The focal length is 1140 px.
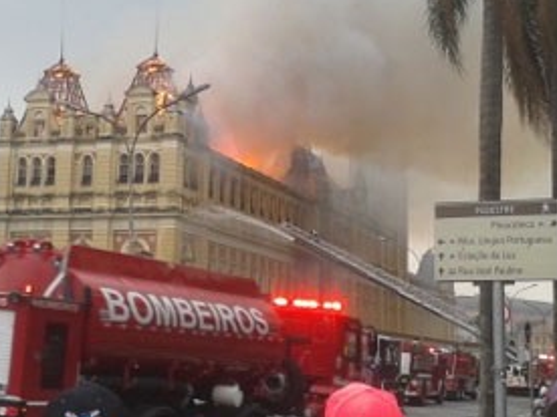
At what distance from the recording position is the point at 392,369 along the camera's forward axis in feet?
120

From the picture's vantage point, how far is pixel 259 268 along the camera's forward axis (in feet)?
113

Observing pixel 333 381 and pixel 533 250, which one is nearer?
pixel 533 250

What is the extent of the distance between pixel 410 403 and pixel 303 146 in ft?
69.1

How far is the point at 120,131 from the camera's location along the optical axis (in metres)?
69.1

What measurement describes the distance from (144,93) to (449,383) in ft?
75.5

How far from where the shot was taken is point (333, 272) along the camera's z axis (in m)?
33.5

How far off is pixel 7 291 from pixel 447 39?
697 centimetres

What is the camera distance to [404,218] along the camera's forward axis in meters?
33.2

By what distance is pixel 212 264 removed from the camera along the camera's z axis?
3864 cm

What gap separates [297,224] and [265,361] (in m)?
16.0

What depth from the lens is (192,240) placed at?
4439 cm

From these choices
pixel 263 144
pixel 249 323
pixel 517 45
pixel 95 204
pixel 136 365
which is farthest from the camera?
pixel 95 204

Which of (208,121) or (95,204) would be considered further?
(95,204)

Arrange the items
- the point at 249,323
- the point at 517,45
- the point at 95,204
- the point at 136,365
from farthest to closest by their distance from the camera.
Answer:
the point at 95,204 → the point at 249,323 → the point at 136,365 → the point at 517,45

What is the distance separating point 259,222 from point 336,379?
13.3 metres

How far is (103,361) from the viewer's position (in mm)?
14351

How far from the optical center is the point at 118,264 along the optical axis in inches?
598

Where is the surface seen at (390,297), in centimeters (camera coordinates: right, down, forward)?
(423, 337, 4356)

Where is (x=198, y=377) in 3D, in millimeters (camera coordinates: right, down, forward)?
(-1187, 2515, 16825)

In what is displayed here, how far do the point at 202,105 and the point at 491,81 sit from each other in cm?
2265

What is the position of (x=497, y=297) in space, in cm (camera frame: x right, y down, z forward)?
(159, 65, 839)
